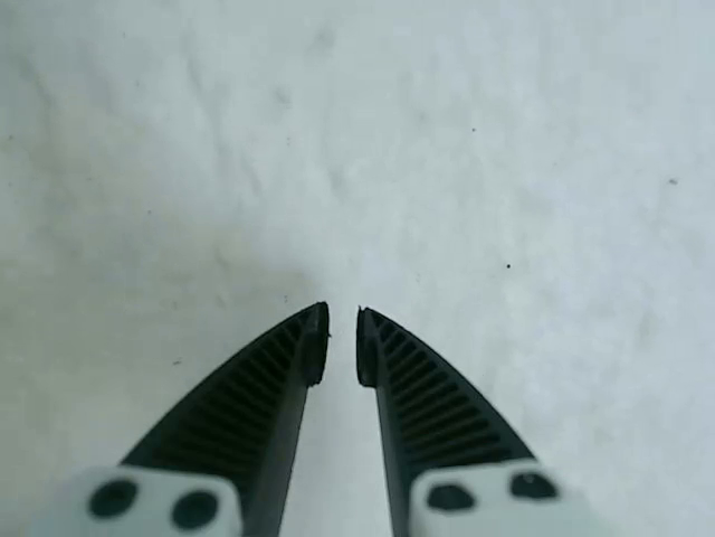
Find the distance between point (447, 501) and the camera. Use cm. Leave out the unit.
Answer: 7.4
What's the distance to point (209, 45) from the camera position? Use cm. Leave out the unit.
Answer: 14.1
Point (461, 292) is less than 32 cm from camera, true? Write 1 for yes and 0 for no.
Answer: 1
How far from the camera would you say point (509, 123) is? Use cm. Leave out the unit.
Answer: 14.6
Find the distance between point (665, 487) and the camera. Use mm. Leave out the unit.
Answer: 155
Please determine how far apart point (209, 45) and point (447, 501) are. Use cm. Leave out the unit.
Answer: 13.0
